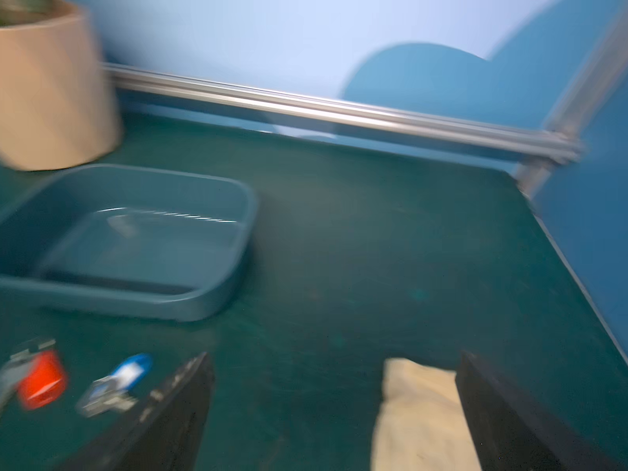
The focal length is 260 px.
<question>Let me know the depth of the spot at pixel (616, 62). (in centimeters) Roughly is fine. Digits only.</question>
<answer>39</answer>
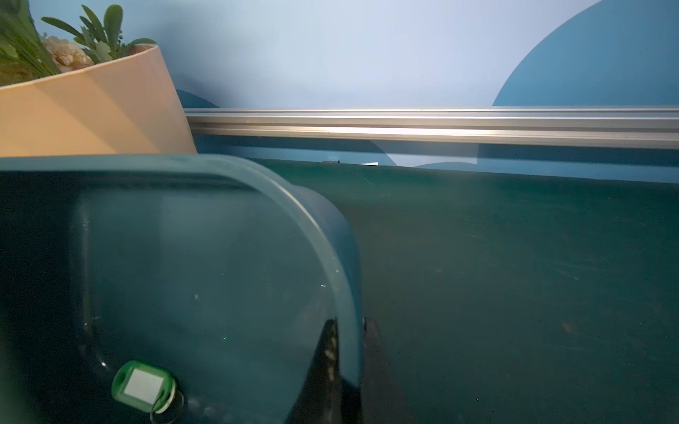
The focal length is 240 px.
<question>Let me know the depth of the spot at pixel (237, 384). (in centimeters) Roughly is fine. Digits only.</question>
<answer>16</answer>
